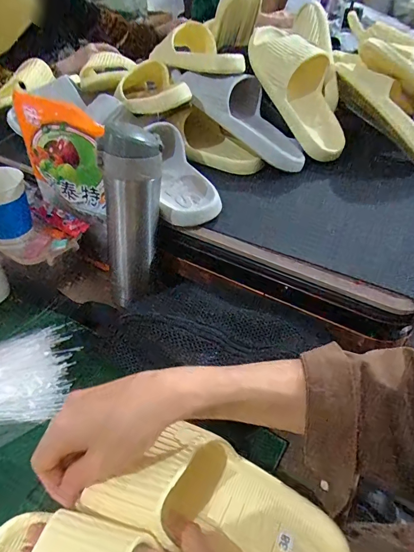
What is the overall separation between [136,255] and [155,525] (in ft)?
0.984

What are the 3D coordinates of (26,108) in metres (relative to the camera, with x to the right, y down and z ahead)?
(-0.228, -0.213, 0.469)

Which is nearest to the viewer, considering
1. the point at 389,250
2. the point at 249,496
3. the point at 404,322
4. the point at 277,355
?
the point at 249,496

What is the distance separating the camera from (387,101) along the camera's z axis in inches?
22.57

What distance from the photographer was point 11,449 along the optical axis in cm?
34.5

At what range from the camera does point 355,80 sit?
0.597m

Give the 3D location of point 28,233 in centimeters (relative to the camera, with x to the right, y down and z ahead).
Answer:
(-24.6, -5.8, 51.2)

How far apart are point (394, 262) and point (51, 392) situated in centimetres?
112.1

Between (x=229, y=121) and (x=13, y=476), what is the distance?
51.9 centimetres

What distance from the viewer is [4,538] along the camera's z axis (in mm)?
276

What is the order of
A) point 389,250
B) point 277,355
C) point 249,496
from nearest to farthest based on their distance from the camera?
point 249,496 < point 277,355 < point 389,250

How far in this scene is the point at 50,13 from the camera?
111.7 cm

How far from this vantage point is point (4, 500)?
32.4 cm

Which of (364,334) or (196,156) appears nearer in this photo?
(364,334)

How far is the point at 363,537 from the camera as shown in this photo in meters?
0.362

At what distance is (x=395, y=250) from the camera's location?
1.156 meters

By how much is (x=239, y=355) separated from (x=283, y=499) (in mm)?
188

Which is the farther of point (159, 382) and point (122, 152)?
point (122, 152)

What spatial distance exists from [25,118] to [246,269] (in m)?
0.346

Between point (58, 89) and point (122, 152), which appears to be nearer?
point (122, 152)

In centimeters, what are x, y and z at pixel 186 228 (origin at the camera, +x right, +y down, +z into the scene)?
(-2.6, -6.0, 46.4)

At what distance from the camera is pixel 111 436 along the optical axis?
253mm

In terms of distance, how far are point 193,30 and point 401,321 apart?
61.7 cm
